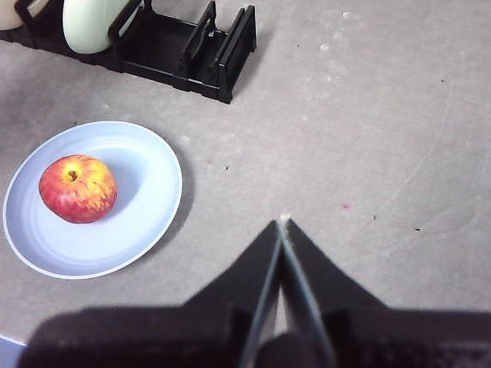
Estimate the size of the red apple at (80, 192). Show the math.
True size ≈ 7.6 cm
Edge pixels: (59, 159), (98, 218)
Apparent size = √((98 − 59)² + (218 − 159)²) = 71 px
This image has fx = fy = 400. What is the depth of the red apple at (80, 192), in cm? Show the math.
Depth = focal length × true size ÷ apparent size = 400 × 7.6 ÷ 71 = 42.8 cm
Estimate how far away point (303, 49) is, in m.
0.633
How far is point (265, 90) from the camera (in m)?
0.590
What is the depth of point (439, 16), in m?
0.683
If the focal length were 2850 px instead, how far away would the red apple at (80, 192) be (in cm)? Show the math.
Depth = focal length × true size ÷ apparent size = 2850 × 7.6 ÷ 71 = 305.1 cm
